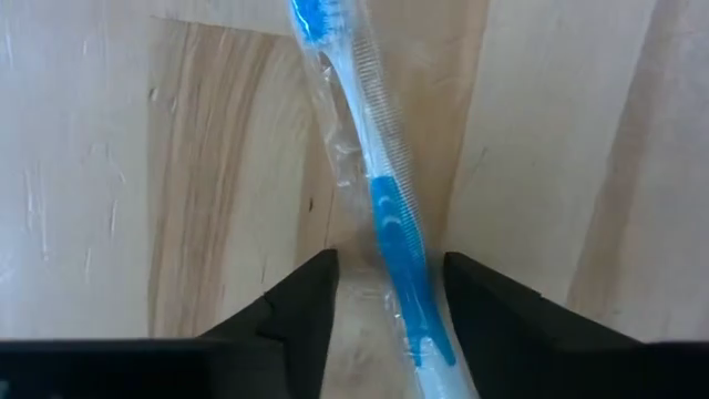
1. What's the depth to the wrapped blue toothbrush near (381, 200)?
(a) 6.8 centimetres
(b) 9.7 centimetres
b
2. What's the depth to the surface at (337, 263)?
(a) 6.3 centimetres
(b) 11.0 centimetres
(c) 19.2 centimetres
b
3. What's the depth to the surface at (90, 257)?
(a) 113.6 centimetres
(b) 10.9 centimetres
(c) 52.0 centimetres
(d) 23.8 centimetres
b
